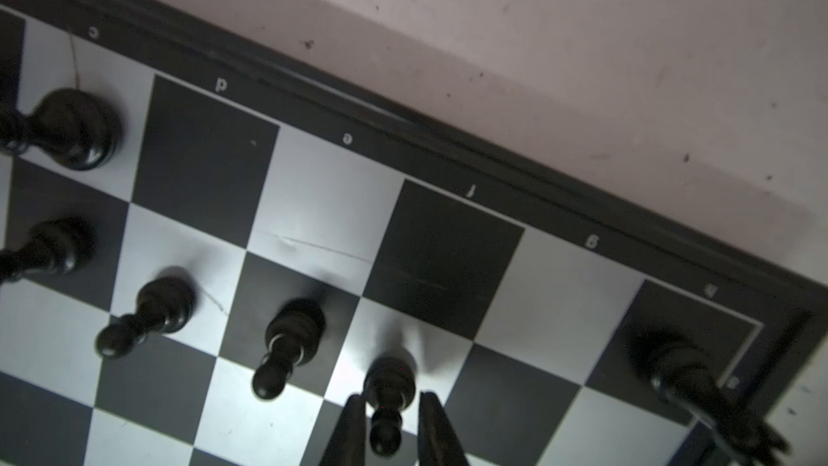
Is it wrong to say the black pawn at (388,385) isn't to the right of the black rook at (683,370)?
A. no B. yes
A
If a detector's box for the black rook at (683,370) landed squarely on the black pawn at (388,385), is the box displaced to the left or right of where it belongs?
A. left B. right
A
